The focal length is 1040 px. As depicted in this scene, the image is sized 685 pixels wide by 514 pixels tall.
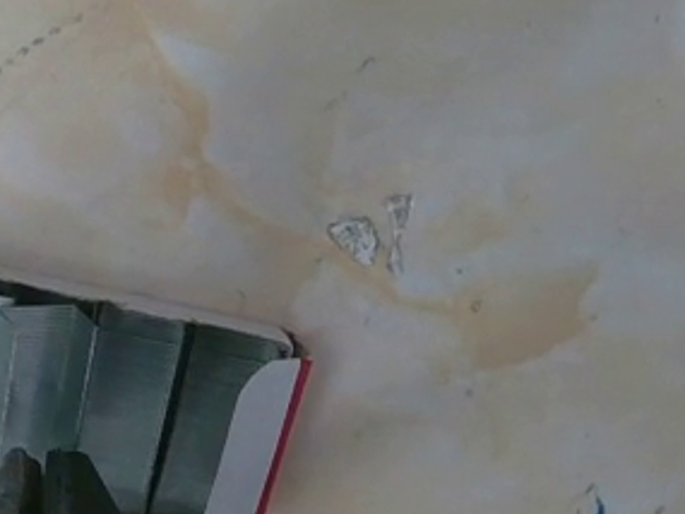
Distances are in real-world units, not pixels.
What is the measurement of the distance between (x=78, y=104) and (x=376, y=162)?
1.64 inches

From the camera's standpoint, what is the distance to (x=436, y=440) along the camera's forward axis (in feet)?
0.542

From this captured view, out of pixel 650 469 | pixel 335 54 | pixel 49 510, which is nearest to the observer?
pixel 49 510

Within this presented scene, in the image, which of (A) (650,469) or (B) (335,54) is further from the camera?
(A) (650,469)

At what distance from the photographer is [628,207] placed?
156 millimetres

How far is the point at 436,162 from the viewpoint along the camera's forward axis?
0.150 meters

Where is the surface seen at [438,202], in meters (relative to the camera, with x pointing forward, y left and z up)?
(0.152, -0.012, 0.007)

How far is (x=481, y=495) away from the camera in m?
0.169

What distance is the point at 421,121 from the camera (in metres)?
0.148

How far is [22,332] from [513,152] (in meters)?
0.072

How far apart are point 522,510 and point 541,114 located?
0.062 meters

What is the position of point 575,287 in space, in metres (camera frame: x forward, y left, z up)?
(0.159, -0.032, -0.005)

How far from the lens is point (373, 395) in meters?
0.161

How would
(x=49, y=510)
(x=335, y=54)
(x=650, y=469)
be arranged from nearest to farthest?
(x=49, y=510) → (x=335, y=54) → (x=650, y=469)

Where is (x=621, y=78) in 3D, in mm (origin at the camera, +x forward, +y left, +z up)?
(150, -35, 23)

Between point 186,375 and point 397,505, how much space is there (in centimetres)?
4.2

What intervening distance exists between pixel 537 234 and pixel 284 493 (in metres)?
0.054

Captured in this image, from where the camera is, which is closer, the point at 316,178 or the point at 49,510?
the point at 49,510

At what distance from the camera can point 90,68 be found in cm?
14.0

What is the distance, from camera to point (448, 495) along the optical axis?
6.65 inches

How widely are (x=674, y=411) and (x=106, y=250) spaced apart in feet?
0.285

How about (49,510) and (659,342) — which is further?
(659,342)

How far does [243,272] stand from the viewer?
152 millimetres
